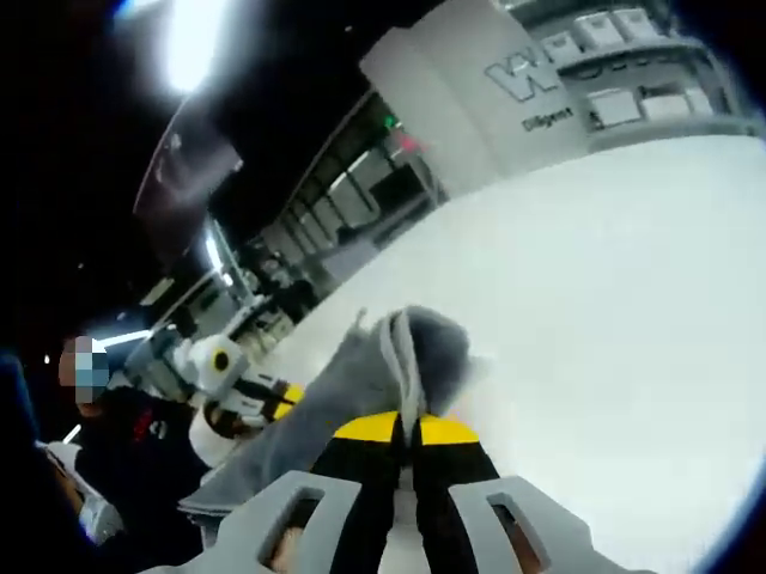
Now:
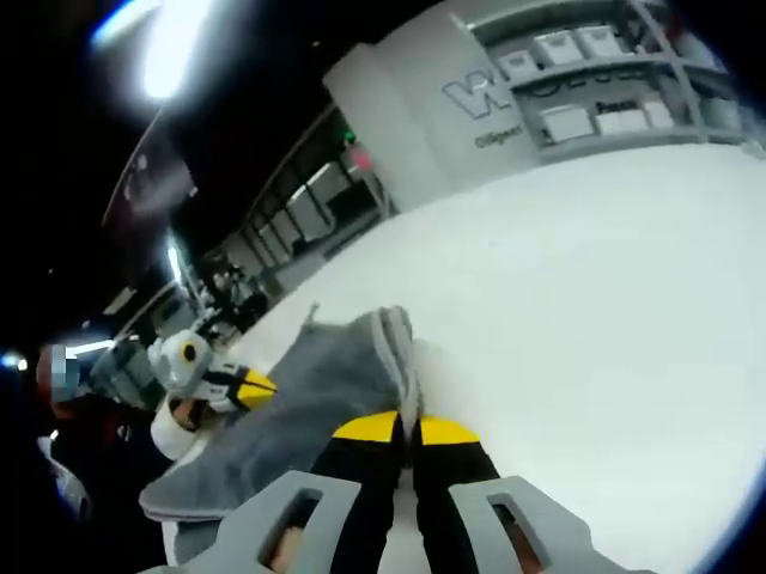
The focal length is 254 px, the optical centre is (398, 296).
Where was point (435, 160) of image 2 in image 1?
[483, 144]
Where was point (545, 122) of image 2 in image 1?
[593, 105]
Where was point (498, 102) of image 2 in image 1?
[542, 84]
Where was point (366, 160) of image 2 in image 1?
[411, 144]
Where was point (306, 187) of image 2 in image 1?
[347, 174]
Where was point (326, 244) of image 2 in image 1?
[373, 230]
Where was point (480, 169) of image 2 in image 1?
[530, 153]
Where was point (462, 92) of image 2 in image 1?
[504, 74]
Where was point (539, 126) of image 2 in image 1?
[587, 109]
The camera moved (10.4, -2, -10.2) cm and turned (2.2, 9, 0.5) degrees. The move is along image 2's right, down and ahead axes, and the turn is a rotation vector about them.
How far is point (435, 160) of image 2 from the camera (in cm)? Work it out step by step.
In image 1: (483, 144)
Lens distortion: too large to triangulate
Estimated depth ≈ 225.7 cm
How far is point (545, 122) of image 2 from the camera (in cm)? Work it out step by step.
In image 1: (593, 105)
Lens distortion: too large to triangulate
Estimated depth ≈ 133.9 cm
